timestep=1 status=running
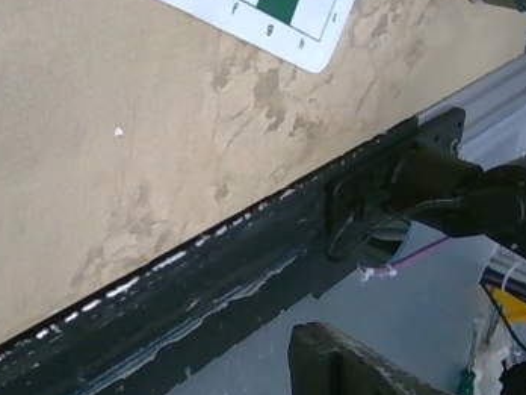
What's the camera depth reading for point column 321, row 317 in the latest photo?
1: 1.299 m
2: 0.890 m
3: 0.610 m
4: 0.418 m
3
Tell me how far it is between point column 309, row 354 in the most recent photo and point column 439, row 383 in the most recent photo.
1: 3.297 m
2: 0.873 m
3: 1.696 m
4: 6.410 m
2
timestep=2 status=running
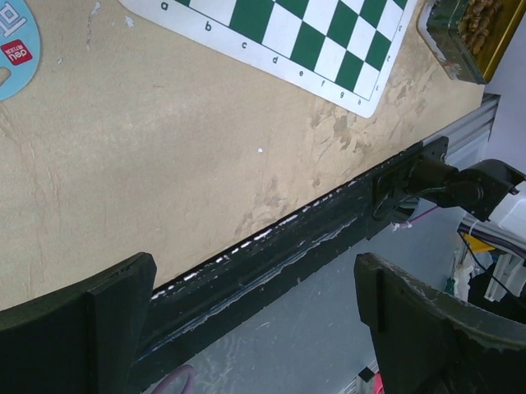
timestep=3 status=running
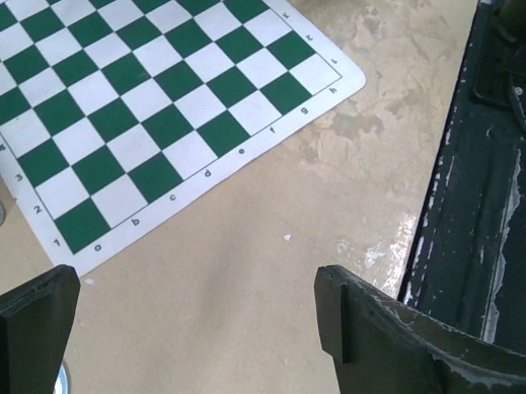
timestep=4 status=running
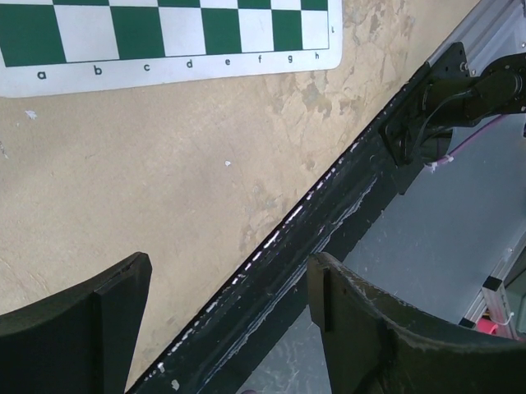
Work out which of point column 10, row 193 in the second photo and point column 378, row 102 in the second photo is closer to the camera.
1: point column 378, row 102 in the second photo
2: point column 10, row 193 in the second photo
2
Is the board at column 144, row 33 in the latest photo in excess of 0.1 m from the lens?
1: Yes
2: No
1
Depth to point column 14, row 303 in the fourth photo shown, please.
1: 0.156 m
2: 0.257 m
2
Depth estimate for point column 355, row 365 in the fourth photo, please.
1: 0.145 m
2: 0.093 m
2
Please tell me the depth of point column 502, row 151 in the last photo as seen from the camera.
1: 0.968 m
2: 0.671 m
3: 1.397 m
2
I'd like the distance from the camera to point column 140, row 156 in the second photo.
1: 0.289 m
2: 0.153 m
1
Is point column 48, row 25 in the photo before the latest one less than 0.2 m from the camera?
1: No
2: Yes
1
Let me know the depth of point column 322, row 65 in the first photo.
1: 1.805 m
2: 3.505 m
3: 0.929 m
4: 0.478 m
4
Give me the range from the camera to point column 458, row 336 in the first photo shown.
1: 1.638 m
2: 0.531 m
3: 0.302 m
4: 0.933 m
4
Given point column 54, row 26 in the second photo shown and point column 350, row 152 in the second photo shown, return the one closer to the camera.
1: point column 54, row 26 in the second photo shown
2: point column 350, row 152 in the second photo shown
1
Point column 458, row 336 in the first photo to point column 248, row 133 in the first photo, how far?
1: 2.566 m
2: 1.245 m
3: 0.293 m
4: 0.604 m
4
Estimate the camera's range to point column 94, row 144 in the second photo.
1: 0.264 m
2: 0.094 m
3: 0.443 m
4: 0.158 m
1
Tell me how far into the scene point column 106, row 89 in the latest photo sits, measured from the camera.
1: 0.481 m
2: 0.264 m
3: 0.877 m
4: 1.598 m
2
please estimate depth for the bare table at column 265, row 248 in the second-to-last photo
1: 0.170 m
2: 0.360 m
2
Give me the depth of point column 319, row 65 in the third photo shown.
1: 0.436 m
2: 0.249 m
1
